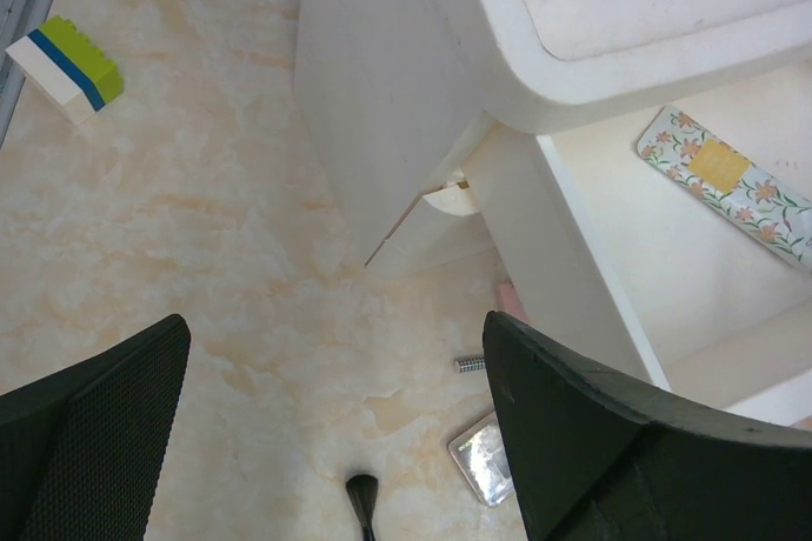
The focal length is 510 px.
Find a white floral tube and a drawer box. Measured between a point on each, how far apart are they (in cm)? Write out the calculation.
White floral tube: pixel (783, 220), depth ≈ 24.6 cm
Drawer box: pixel (647, 282), depth ≈ 24.6 cm
Offset in the image plane ≈ 7.3 cm
Depth offset = 24.6 - 24.6 = 0.0 cm
Total distance = √(offset in the image plane² + depth offset²) = √(7.3² + 0.0²) = 7.3 cm
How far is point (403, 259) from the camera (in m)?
0.35
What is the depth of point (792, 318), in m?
0.24
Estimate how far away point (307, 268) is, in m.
0.39
